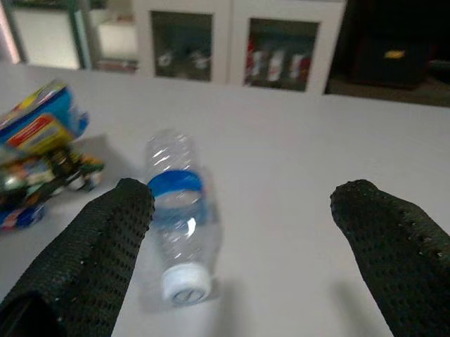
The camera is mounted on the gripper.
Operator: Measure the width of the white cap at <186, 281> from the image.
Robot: about 0.030 m
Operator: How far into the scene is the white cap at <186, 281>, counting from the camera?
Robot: about 0.169 m
